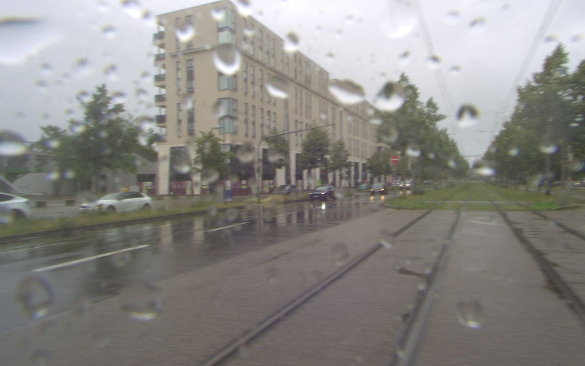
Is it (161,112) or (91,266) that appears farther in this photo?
(161,112)

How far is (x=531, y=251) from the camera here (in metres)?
7.69

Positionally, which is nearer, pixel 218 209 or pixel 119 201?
pixel 119 201

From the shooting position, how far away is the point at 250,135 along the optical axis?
2235 inches

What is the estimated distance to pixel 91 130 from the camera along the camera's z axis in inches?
708

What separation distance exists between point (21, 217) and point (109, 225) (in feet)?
10.2

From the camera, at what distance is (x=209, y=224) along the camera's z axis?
1068 inches

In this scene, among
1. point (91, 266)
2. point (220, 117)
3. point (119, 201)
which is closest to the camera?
point (91, 266)

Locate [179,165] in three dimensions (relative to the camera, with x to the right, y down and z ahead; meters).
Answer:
(-16.12, -2.36, 56.47)

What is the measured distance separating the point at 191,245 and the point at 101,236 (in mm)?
11605

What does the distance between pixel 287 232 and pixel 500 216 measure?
29.6ft

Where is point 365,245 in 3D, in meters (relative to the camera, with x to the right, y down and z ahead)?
(1.70, 1.41, 8.91)

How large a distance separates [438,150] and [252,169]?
26233 mm

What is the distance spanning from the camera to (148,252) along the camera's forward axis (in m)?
9.06

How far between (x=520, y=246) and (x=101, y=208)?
18164 millimetres

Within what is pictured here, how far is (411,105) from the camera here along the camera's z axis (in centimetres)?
3056

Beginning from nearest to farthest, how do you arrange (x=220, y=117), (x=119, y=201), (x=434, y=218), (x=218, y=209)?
(x=434, y=218), (x=119, y=201), (x=218, y=209), (x=220, y=117)

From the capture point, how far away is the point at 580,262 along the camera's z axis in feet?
21.9

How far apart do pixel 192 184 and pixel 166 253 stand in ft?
158

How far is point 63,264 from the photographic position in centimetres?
797

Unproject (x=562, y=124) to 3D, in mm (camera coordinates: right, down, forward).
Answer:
(19970, -4185, 27700)

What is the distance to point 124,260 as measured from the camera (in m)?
7.84

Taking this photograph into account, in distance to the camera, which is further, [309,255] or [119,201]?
[119,201]
